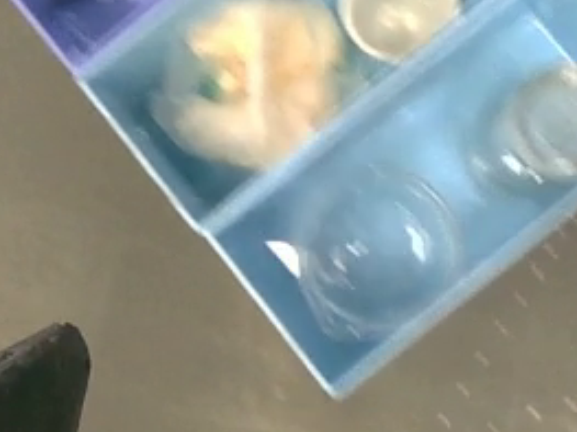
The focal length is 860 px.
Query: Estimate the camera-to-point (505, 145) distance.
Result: 0.293 m
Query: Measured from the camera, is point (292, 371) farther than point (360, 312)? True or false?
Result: true
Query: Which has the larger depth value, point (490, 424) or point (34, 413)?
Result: point (490, 424)
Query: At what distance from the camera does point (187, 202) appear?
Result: 0.314 m
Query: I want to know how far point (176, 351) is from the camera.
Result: 0.378 m
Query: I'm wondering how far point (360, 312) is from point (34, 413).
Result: 0.186 m
